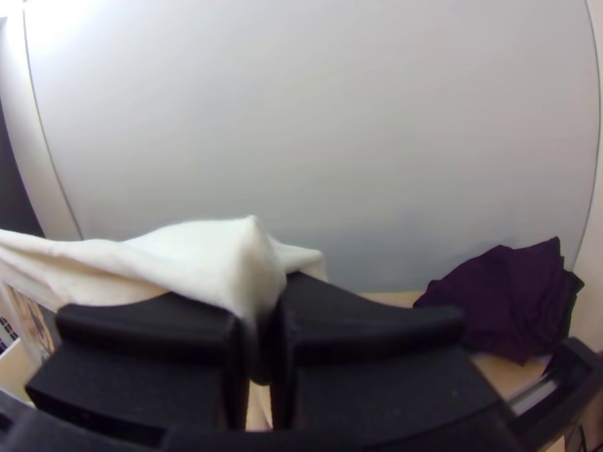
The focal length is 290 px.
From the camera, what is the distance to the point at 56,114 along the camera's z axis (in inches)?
28.52

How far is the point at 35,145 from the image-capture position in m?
0.843

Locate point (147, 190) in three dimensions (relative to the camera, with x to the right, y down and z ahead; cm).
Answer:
(-45.8, -9.9, 77.1)

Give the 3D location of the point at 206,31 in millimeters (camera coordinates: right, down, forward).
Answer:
(-199, -427, 501)

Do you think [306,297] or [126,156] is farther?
[126,156]

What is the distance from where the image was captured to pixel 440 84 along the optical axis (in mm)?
464

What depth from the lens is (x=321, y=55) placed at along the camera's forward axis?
0.490 m

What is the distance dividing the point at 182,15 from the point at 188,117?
0.850 ft

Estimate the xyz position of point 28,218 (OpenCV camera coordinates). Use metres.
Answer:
(-1.605, 0.020, 1.138)

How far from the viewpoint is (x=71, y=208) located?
0.950m

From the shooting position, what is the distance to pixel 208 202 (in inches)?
28.87

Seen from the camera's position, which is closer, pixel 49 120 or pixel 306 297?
pixel 306 297

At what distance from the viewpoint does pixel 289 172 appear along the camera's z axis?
0.636m

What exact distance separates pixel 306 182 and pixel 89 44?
2.563 ft

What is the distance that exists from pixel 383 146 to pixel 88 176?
0.975 m

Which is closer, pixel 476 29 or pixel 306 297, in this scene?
pixel 306 297

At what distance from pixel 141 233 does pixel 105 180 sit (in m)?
0.228

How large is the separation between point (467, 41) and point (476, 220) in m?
0.388

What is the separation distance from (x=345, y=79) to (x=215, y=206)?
45.4 cm

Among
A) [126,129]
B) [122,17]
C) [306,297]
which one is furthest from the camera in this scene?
[126,129]

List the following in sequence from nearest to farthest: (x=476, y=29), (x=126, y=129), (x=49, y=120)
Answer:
(x=476, y=29)
(x=126, y=129)
(x=49, y=120)

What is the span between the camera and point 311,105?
0.547 m

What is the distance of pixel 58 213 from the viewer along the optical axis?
1.017m
